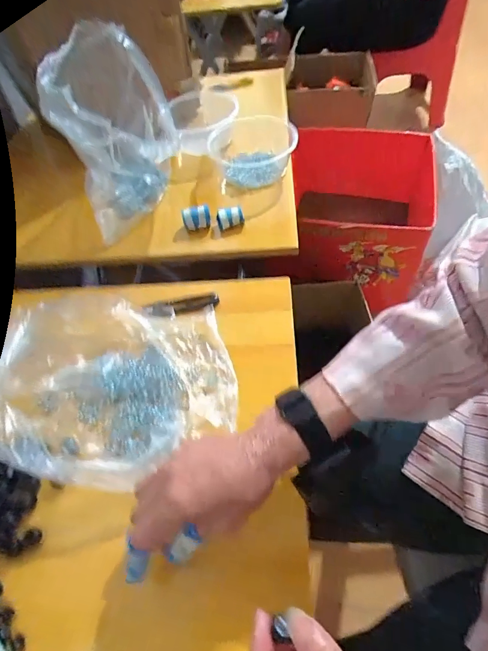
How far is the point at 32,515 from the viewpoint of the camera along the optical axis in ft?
1.138

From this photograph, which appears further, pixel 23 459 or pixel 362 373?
pixel 23 459

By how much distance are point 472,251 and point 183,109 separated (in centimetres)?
63.0

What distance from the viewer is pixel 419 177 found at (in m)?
1.001

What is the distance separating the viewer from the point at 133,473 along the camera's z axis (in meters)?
0.342

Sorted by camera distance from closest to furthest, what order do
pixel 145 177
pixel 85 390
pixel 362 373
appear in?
pixel 362 373, pixel 85 390, pixel 145 177

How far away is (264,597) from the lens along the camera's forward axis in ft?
1.004

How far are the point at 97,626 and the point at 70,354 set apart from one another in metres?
0.268

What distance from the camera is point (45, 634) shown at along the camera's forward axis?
0.299 metres

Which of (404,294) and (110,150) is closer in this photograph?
(110,150)

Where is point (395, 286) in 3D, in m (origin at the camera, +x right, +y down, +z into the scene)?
(0.387, -0.100, 0.947)

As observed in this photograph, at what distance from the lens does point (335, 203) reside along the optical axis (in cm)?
110.0

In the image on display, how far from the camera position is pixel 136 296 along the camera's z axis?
0.485 meters

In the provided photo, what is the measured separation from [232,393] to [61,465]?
17.6cm

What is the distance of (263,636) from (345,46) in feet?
9.150

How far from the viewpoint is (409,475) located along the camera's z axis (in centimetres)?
37.9

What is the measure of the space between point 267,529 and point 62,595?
181 millimetres

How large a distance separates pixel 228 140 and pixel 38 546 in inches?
25.94

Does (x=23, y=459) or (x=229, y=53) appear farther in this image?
(x=229, y=53)

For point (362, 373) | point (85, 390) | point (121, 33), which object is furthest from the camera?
point (121, 33)

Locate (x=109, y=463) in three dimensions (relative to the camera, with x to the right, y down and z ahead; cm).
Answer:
(-12.6, 12.9, 34.8)

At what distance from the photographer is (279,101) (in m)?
0.934

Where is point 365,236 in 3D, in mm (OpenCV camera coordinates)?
(251, -185, 772)
